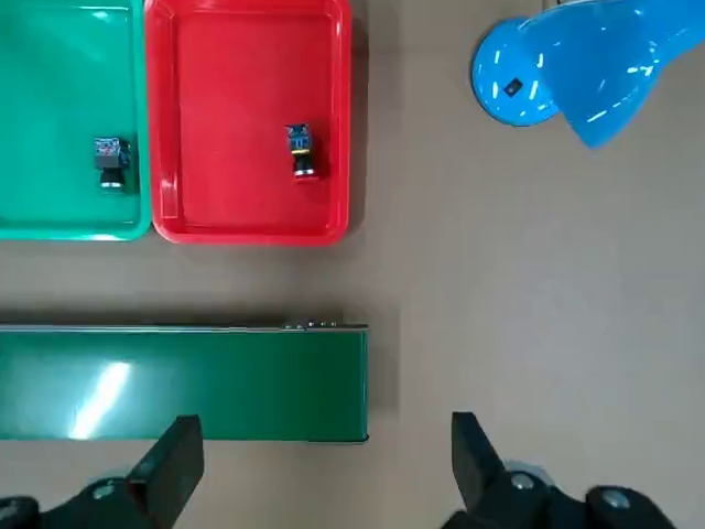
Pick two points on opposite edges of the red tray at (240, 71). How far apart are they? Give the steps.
Actual size ~ 26.0 cm
Opposite edges: (150, 122), (348, 122)
Size in pixels = 348 - 150 = 198 px
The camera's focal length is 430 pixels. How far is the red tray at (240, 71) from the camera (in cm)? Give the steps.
Depth = focal length * actual size / size in pixels = 430 * 26.0 / 198 = 56.5 cm
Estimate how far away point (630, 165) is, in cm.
59.4
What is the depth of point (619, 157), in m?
0.592
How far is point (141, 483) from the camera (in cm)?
10.6
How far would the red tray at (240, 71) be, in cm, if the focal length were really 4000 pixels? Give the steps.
Depth = focal length * actual size / size in pixels = 4000 * 26.0 / 198 = 525.3 cm
